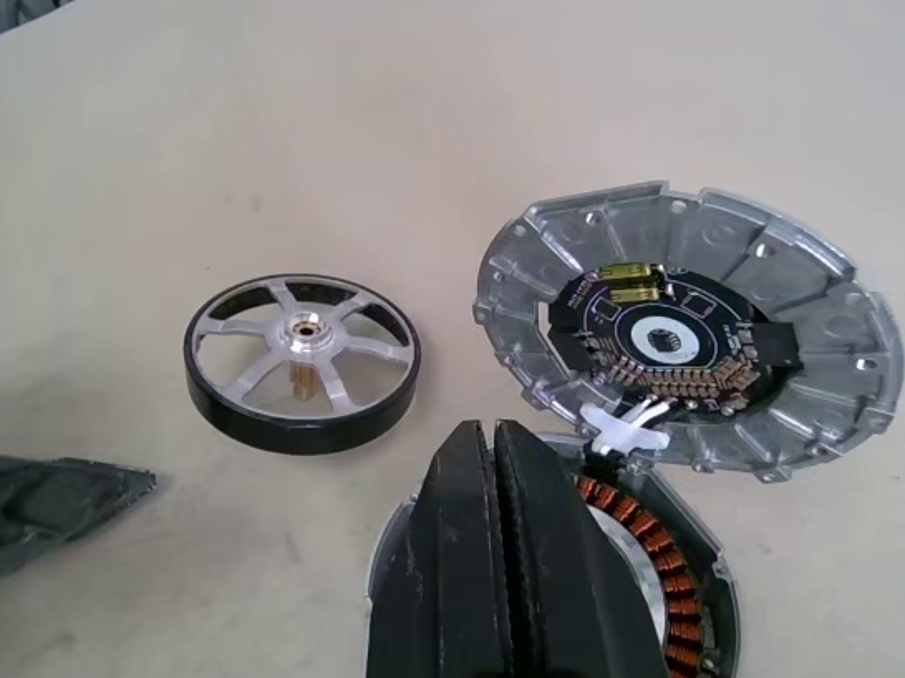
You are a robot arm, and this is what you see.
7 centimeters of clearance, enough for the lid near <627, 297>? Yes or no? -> no
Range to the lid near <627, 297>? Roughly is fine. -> 15 centimeters
